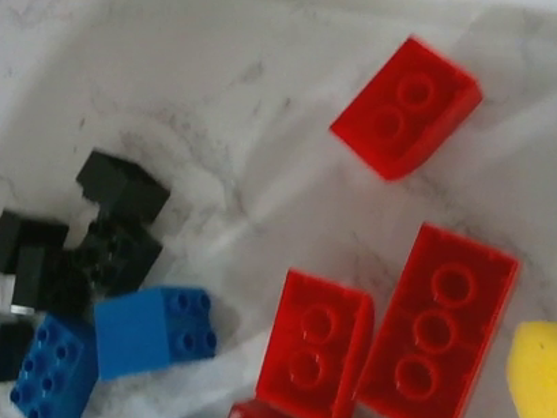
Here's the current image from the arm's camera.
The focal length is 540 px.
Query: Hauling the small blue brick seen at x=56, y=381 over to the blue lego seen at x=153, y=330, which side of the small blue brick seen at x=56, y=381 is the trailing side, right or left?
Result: left
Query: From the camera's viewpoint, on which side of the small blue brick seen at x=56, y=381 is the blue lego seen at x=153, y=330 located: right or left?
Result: right
